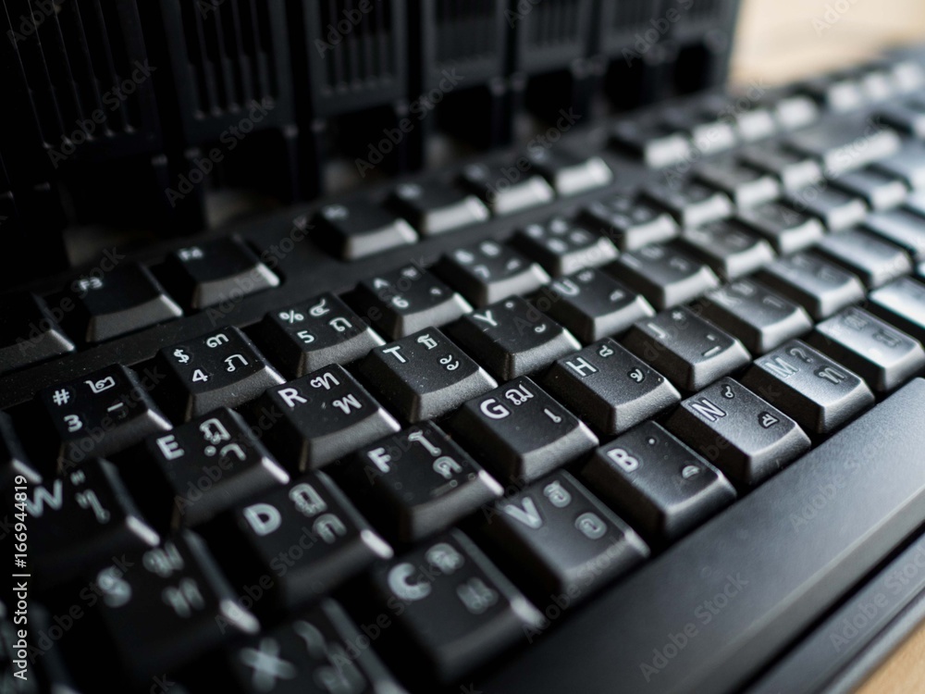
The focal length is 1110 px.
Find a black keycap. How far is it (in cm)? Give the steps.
Pixel: (295, 542)
Opposite edges: (214, 550), (384, 540)
Size in pixels = √((384 - 214)² + (550 - 540)²) = 170 px
True size ≈ 2.0 cm
Depth = focal length · true size / size in pixels = 1110 · 2.0 / 170 = 13.1 cm
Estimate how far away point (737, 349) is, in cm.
16.6
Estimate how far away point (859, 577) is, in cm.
14.1
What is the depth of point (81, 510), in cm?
13.1
